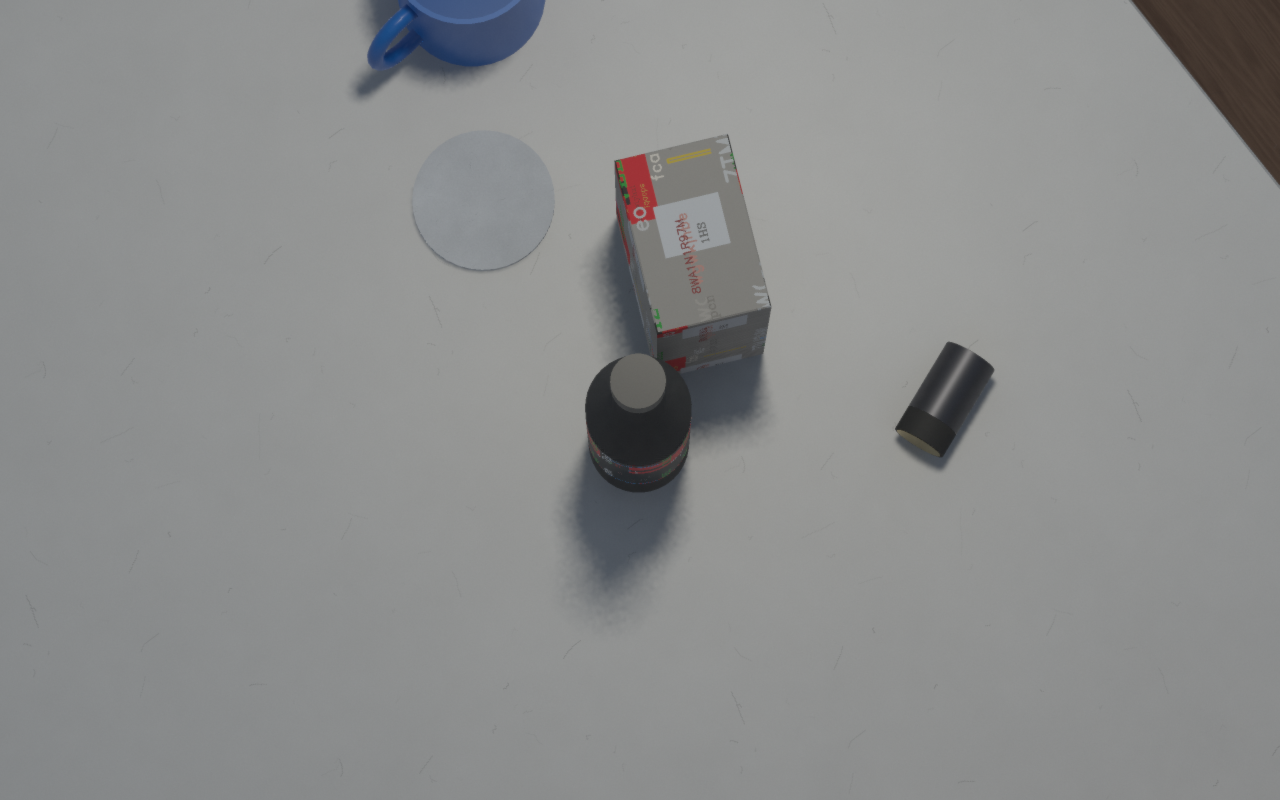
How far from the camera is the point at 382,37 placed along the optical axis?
2.320m

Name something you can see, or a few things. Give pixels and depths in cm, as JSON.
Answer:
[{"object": "bottle", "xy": [638, 423], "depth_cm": 218.8}, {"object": "battery", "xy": [944, 399], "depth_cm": 234.0}]

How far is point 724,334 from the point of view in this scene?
7.464 feet

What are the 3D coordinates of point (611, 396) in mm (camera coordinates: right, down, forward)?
(-16, -2, 2173)

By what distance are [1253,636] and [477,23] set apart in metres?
0.582

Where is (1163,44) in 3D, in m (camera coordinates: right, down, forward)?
(0.317, -0.215, 2.407)

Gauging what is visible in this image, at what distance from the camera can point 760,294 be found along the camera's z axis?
222.1cm

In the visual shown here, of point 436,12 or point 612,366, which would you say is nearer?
point 612,366

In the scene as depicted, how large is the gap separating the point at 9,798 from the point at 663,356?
0.465m

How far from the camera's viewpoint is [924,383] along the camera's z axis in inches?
92.59

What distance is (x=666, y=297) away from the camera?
2.221 metres

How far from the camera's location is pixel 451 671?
7.707ft

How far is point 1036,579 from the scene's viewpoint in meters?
2.357

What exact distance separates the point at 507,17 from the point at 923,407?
0.334 m

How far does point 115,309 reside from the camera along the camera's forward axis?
2383mm

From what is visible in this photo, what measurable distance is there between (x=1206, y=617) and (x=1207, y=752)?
8.0cm

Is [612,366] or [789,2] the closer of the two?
[612,366]
